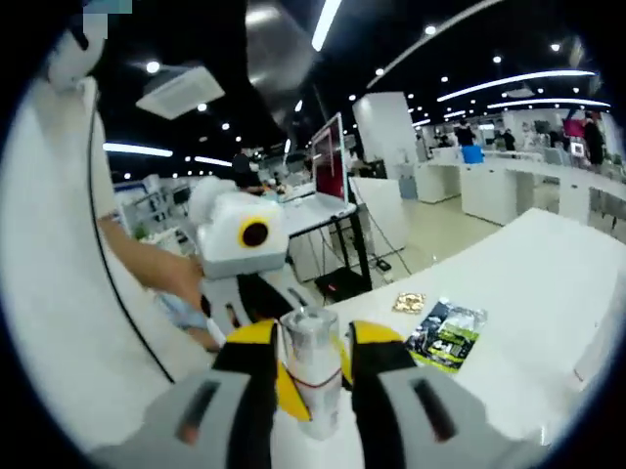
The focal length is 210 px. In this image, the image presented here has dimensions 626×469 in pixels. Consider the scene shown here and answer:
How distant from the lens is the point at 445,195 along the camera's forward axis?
3.129 m

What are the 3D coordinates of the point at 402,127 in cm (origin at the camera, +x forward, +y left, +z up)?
(386.2, -198.1, 235.8)

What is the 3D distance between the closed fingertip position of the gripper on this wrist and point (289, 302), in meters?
0.045

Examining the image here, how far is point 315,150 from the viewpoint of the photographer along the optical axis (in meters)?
0.726

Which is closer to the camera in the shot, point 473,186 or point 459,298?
point 459,298

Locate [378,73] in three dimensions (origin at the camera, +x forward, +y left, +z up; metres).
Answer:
(2.815, -1.182, 2.945)

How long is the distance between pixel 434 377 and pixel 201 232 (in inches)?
6.69

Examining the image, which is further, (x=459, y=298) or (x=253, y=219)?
(x=459, y=298)

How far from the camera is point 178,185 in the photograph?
4.267 metres

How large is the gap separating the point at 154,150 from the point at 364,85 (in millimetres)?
4768

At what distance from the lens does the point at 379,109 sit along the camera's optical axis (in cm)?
377.7

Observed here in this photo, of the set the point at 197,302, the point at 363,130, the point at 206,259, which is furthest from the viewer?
the point at 363,130

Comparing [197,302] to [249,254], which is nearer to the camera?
[249,254]

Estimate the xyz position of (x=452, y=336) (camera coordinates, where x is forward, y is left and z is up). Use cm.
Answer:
(25.5, -23.4, -17.7)

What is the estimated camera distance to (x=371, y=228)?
6.303 feet

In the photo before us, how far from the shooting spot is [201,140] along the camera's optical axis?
4.094 metres

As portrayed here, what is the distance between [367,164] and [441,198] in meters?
1.895

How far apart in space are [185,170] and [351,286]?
5.018 m

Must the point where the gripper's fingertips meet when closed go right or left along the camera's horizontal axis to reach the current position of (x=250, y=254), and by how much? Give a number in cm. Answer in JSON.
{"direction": "left", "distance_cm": 6.1}

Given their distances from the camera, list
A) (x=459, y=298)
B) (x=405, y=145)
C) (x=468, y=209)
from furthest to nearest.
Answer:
(x=405, y=145) → (x=468, y=209) → (x=459, y=298)

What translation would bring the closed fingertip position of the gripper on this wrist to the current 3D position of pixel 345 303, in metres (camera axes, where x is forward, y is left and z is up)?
(0.317, -0.061, -0.107)

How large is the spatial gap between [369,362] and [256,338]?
53 millimetres

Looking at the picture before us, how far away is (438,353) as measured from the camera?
0.785ft

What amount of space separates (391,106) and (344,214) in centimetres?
461.9

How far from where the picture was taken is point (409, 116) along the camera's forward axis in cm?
380.3

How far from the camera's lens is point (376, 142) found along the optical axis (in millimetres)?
4109

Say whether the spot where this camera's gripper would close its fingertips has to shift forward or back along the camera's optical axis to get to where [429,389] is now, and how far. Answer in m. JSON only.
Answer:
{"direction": "back", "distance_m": 0.088}
